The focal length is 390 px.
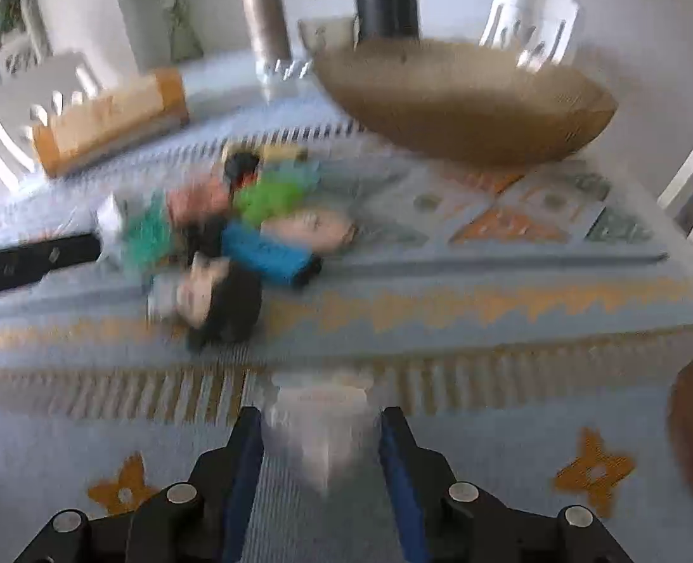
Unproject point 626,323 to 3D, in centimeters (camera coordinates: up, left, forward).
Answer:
(-1.9, -15.9, 17.8)

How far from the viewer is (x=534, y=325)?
0.183 meters

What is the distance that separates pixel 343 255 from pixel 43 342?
0.204 meters

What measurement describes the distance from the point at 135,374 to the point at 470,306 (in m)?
0.177

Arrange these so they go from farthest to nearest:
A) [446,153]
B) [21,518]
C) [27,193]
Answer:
[27,193], [446,153], [21,518]

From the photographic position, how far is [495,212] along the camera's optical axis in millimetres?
254

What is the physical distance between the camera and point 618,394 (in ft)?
0.490

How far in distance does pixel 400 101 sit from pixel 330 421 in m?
0.192

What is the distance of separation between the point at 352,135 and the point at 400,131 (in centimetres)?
10.6

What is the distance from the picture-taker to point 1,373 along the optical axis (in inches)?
7.03

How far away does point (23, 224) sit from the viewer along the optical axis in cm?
32.3

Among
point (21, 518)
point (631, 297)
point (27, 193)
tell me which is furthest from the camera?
point (27, 193)

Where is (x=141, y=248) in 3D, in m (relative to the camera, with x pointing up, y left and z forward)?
(0.025, 0.138, 0.238)

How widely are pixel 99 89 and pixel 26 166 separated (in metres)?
0.311

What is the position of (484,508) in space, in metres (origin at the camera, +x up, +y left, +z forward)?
(-0.047, -0.030, 0.069)

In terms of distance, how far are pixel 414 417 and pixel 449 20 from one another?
3.669 feet

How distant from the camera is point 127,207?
0.241m

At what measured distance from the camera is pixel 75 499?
0.411ft

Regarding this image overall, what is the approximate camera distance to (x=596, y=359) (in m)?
0.164

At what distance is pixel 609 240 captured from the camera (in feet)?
0.751

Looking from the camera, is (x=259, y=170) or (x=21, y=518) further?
(x=259, y=170)

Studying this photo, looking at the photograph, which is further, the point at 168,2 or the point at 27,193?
the point at 168,2

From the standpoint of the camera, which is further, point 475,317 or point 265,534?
point 475,317
